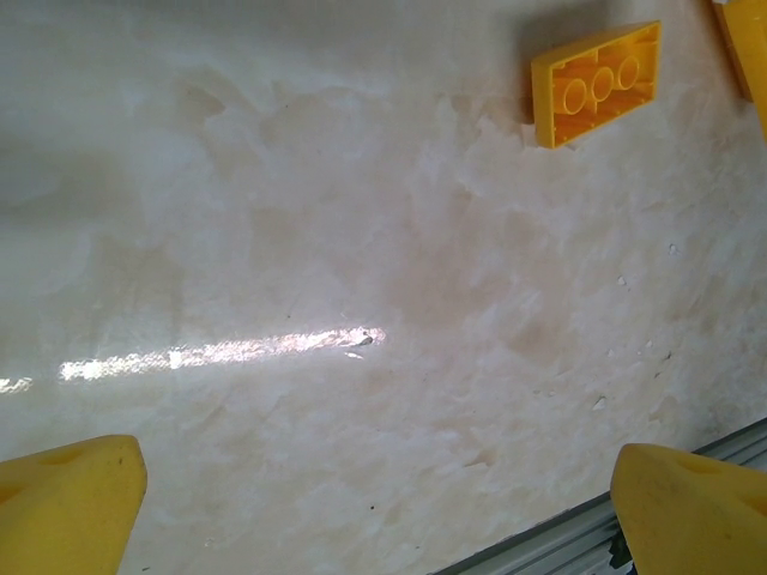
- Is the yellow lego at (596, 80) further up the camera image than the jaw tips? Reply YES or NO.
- YES
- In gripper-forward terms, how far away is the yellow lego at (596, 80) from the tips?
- 13.8 cm
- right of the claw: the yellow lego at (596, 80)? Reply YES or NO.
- YES
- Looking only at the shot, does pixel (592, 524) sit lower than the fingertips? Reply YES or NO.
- YES
